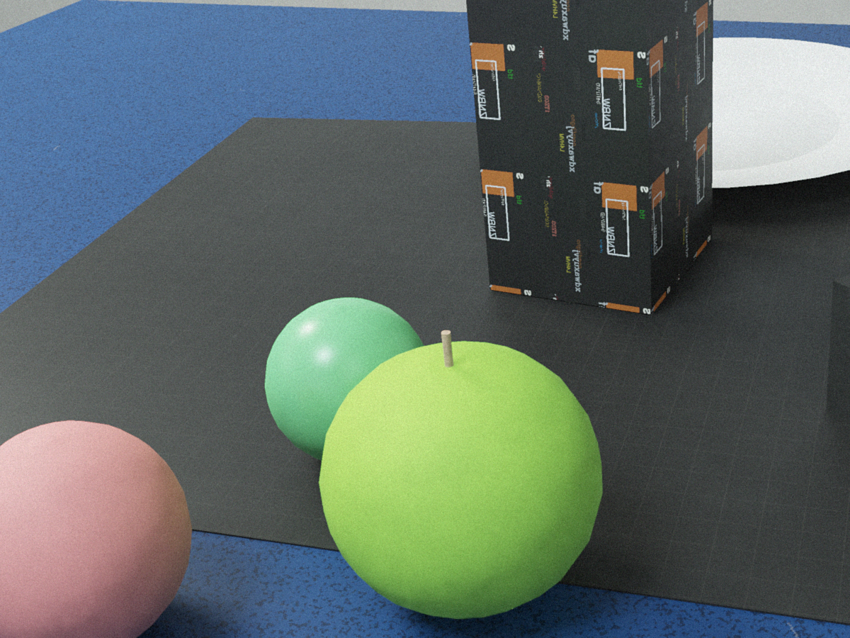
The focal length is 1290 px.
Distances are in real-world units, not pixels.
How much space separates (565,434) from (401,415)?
4.4 centimetres

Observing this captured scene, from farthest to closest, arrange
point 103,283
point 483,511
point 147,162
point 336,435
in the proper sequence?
point 147,162 → point 103,283 → point 336,435 → point 483,511

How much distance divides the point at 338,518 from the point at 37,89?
640mm

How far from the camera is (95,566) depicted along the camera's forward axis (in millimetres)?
339

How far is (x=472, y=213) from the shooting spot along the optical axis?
0.63 meters

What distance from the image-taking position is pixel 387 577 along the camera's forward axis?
345 mm

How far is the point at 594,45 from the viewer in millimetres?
479

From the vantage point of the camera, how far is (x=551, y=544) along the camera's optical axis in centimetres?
34.0

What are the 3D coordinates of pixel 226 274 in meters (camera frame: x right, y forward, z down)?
(-0.092, 0.596, -0.020)

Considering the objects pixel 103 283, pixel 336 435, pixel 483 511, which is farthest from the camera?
pixel 103 283

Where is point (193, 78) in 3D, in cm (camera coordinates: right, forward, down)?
(-15.9, 88.7, -16.5)

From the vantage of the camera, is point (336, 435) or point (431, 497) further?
point (336, 435)

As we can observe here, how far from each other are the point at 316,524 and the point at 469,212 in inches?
9.90

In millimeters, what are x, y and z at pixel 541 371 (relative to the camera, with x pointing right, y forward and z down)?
(32, 358, 14)

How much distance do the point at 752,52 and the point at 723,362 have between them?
13.65 inches

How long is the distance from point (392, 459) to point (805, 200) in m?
0.34

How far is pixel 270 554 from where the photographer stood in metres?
0.41

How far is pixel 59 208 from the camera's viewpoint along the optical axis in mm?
694

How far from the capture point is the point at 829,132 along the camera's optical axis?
26.32 inches

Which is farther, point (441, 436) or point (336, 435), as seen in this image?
point (336, 435)

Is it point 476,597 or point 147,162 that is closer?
point 476,597

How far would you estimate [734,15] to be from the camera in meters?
3.11

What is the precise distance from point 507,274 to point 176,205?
8.51 inches
